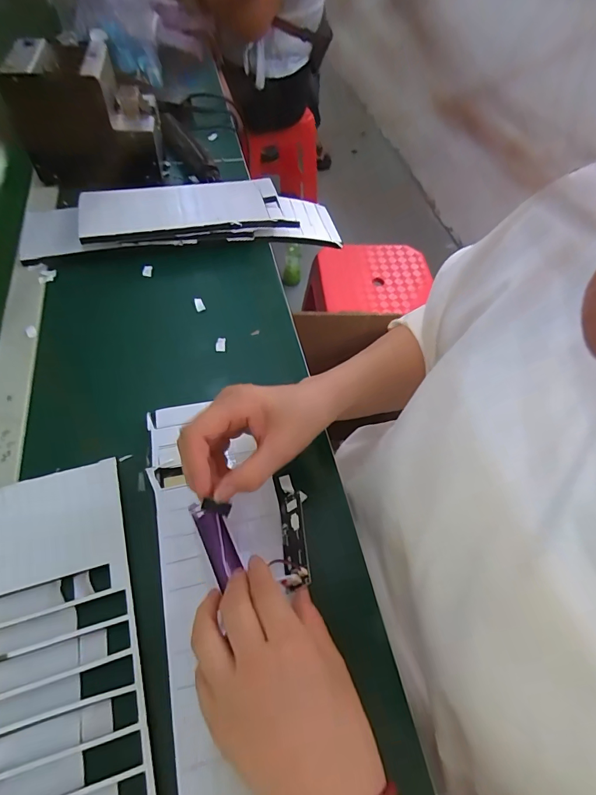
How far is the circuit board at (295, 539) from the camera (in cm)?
35.6
